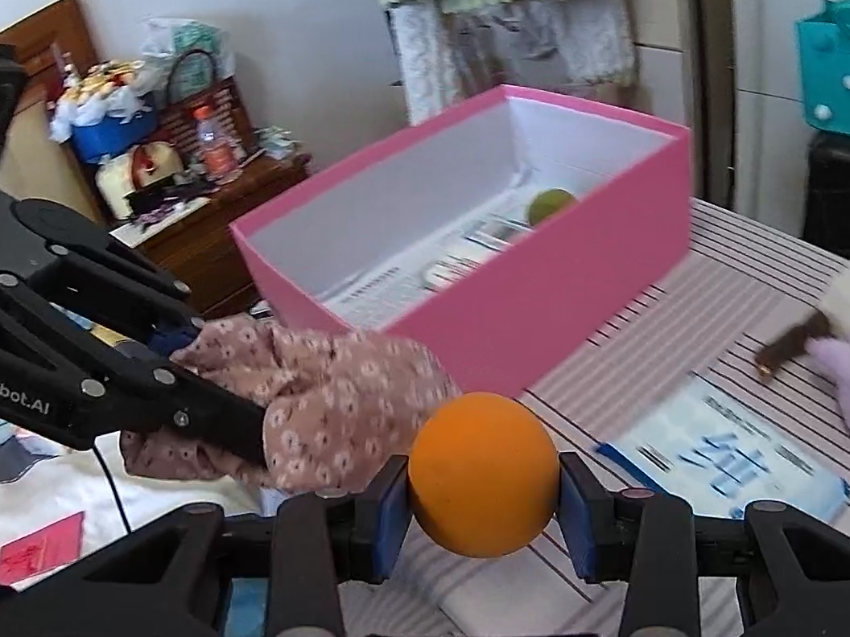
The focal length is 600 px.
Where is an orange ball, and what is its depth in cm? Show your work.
Pixel: (482, 461)
Edge pixels: (483, 393), (483, 556)
Size in pixels = 556 − 393 = 163 px
Real size ≈ 3.9 cm
Distance = focal length × real size ÷ size in pixels = 600 × 3.9 ÷ 163 = 14.4 cm
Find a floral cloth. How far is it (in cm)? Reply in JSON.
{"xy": [344, 403], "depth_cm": 17.2}
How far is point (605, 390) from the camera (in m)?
0.379
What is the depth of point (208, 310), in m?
1.219
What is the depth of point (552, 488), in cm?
13.5
